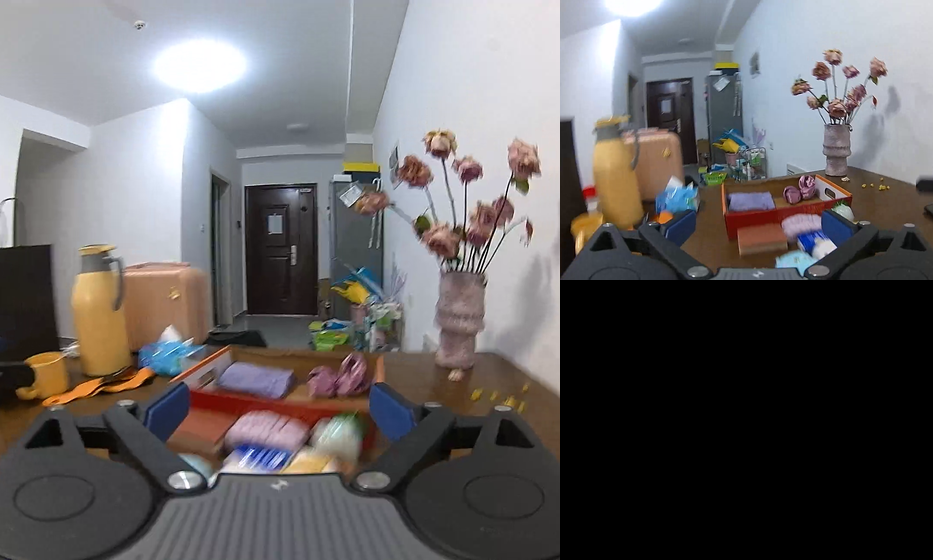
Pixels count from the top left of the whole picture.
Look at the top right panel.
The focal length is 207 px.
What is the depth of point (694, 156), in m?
4.862
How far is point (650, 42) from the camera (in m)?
3.109
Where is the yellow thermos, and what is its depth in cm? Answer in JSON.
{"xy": [616, 170], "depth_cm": 46.7}
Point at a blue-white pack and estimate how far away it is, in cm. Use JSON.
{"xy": [815, 243], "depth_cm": 36.1}
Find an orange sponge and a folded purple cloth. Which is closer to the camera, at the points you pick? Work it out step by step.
Orange sponge: pixel (762, 239), depth ~ 40.8 cm
Folded purple cloth: pixel (750, 200), depth ~ 61.8 cm
Compare the depths: 40.8 < 61.8
Answer: orange sponge
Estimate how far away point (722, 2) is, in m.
2.201
